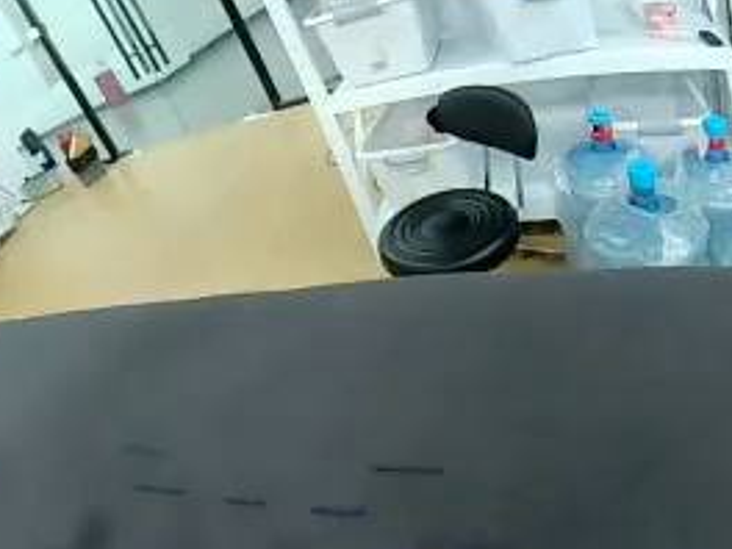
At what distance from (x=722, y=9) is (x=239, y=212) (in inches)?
83.54

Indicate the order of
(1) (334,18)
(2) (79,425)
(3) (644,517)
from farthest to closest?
(1) (334,18) > (2) (79,425) > (3) (644,517)

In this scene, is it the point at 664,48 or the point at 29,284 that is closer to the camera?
the point at 664,48

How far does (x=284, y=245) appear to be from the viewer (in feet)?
7.380

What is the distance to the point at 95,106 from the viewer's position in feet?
13.388

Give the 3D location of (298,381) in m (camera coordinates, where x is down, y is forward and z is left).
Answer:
(0.078, 0.423, 0.050)

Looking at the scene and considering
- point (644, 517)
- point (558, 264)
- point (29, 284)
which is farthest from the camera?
point (29, 284)

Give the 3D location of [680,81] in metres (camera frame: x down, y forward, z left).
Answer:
(-0.597, 1.464, -0.904)

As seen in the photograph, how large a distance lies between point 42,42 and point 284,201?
274.4 cm

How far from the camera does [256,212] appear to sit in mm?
2583

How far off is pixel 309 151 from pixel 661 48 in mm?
1993

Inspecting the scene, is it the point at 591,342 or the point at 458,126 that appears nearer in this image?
the point at 591,342

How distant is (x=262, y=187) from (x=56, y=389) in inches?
90.83

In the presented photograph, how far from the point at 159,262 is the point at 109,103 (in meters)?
2.208

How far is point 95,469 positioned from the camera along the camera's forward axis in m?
0.416

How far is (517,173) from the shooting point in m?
1.249

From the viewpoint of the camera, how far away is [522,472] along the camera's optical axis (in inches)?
11.99

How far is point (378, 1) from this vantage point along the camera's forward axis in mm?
1370

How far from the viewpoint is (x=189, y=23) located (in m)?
3.507

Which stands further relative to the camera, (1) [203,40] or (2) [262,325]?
(1) [203,40]

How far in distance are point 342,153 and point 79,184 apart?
3400 mm

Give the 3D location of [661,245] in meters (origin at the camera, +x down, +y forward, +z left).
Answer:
(-0.076, 0.995, -0.547)

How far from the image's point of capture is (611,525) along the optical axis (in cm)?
26.1
